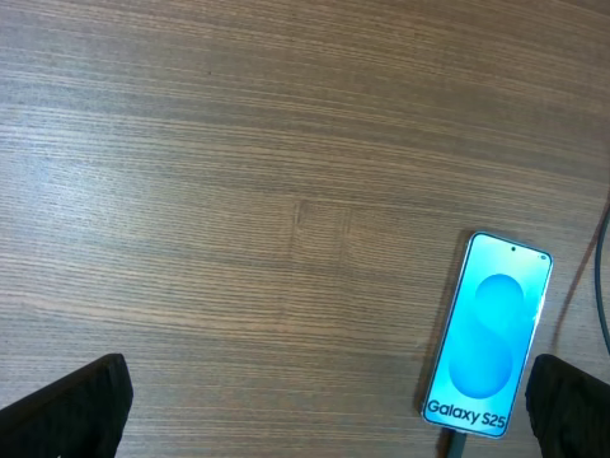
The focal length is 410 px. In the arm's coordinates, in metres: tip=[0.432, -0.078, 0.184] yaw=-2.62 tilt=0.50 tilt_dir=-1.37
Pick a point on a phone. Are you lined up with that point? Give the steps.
Phone: at (498, 299)
Going straight down, the gripper lands at: (285, 281)
Error right in the picture ≈ 0.160 m
Error up in the picture ≈ -0.015 m
Picture right, in the arm's axes = (cos(yaw), sin(yaw)) = (cos(-2.62), sin(-2.62)) = (-0.867, -0.498)
Picture up, in the arm's axes = (-sin(yaw), cos(yaw)) = (0.498, -0.867)
Move = error right * picture right + error up * picture up = 0.160 * (-0.867, -0.498) + (-0.015) * (0.498, -0.867) = (-0.146, -0.067) m
New position = tip + move = (0.432, -0.078) + (-0.146, -0.067) = (0.286, -0.145) m
Distance to move = sqrt((-0.146)^2 + (-0.067)^2) = 0.161 m
Lined up (within 0.02 m)? 0.161 >= 0.02, so no
